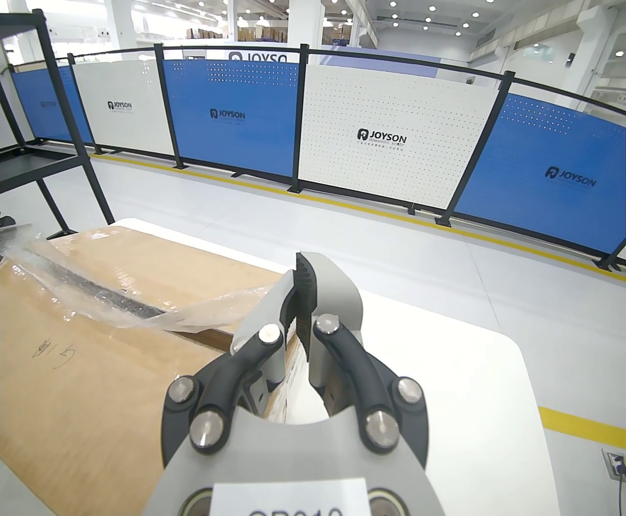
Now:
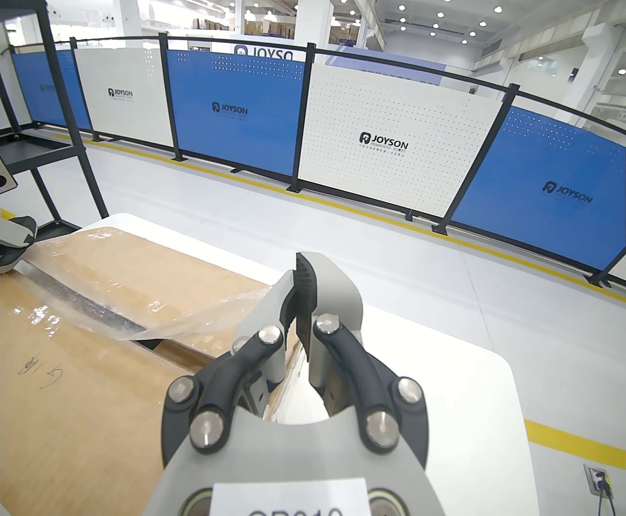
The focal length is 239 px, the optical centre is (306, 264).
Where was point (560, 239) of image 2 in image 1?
[566, 224]
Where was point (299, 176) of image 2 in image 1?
[299, 176]
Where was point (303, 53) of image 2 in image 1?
[297, 54]
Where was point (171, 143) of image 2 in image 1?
[172, 152]
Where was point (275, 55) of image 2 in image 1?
[269, 59]
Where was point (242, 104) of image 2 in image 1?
[239, 109]
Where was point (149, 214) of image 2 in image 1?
[154, 221]
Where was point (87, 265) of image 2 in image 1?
[96, 259]
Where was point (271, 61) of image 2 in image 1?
[266, 64]
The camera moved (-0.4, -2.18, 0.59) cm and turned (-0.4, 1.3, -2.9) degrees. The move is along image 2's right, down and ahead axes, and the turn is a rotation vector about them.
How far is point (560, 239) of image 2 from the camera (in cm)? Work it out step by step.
In image 1: (566, 224)
Lens distortion: too large to triangulate
Depth by eye ≈ 185.6 cm
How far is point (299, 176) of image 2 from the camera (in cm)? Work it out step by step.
In image 1: (299, 176)
Lens distortion: small
With the camera's turn undone = (299, 176) rotated by (0.4, -1.3, 2.9) degrees = (298, 174)
Shift in y = 174 - 176 = -2 px, too small to triangulate
Depth by eye ≈ 237.8 cm
